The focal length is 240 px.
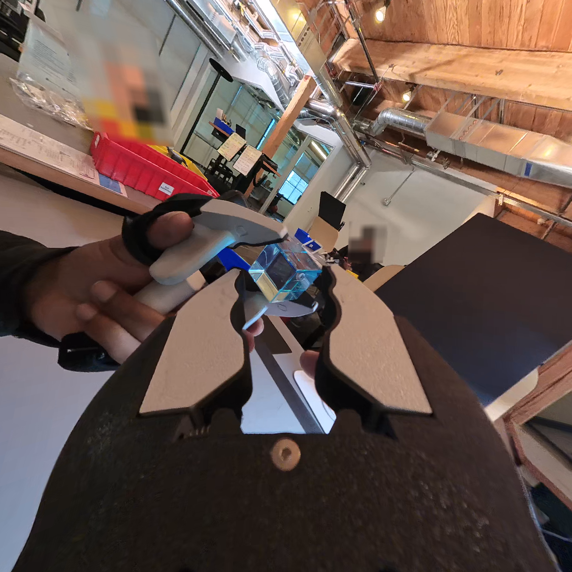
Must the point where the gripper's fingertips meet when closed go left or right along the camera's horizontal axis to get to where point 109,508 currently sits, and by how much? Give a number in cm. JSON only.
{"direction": "left", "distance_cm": 3.1}

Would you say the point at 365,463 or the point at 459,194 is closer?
the point at 365,463

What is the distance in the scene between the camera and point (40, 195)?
0.54 m

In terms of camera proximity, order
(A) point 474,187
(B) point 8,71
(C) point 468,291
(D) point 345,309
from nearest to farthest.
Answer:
1. (D) point 345,309
2. (C) point 468,291
3. (B) point 8,71
4. (A) point 474,187

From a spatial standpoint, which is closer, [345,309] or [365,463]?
[365,463]

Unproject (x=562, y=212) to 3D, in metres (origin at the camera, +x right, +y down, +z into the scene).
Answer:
(3.634, -0.960, 3.149)

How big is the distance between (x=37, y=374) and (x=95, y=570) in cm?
36.0

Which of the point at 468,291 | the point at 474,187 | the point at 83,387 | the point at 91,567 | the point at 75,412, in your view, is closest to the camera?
the point at 91,567

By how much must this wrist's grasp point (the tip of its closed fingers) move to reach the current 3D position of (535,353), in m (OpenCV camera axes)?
(0.430, 0.125, 0.270)

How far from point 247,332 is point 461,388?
114mm

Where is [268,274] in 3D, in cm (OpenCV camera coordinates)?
(-0.9, -0.6, 12.5)

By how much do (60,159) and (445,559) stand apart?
2.988 feet

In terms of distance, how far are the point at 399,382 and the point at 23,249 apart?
25.1cm

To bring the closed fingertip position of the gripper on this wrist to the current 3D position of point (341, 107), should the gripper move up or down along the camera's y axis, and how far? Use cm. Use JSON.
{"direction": "up", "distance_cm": 307.1}

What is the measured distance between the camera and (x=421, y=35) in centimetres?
293.0

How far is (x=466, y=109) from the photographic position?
10.216 feet

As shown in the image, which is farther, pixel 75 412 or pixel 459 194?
pixel 459 194

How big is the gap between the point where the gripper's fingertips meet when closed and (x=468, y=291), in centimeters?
52.5

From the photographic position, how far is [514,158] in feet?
8.00

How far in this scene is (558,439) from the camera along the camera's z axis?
10.479ft

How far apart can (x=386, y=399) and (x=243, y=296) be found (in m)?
0.08

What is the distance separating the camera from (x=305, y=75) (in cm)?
395.6

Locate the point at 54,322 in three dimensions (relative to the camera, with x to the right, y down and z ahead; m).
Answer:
(-0.148, 0.023, 0.154)

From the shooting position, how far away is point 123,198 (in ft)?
2.19

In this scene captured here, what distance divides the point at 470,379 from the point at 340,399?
1.623 feet

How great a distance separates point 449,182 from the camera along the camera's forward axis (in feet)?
13.98

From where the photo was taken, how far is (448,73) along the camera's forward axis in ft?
8.97
